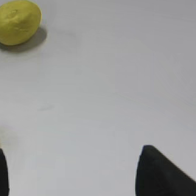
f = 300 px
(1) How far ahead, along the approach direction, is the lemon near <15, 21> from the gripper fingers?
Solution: 38.7 cm
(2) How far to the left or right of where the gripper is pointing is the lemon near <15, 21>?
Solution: 8.6 cm to the left
